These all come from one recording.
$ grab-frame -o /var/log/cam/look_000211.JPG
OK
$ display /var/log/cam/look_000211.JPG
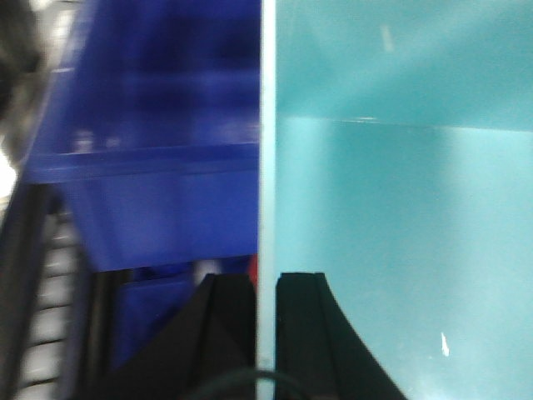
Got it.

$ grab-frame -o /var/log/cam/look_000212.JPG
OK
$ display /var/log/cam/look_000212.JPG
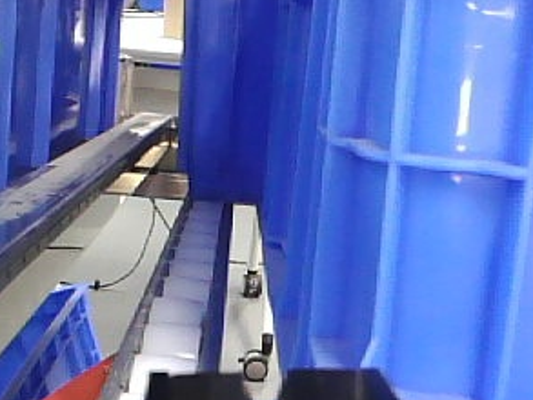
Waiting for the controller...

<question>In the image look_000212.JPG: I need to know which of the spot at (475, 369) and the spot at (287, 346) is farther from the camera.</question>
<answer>The spot at (287, 346)</answer>
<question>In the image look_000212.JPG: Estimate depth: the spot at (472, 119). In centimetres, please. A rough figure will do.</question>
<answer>Approximately 19 centimetres</answer>
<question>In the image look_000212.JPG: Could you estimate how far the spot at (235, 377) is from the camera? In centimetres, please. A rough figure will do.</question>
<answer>Approximately 11 centimetres</answer>
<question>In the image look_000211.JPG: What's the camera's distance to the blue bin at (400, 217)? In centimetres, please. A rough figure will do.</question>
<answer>Approximately 22 centimetres</answer>
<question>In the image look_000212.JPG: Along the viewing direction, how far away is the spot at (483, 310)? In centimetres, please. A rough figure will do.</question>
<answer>Approximately 20 centimetres</answer>
